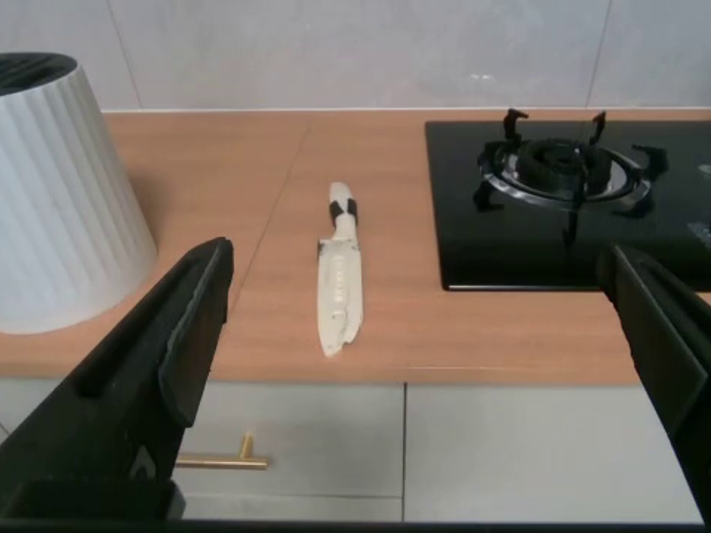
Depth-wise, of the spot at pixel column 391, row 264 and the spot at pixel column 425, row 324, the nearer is the spot at pixel column 425, row 324.
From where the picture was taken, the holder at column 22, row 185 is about 0.369m away.
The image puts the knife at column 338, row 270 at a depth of 0.433m.
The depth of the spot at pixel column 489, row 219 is 0.501m.
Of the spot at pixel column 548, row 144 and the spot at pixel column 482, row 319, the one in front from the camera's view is the spot at pixel column 482, row 319.
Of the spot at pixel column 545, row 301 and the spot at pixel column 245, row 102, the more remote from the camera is the spot at pixel column 245, row 102.
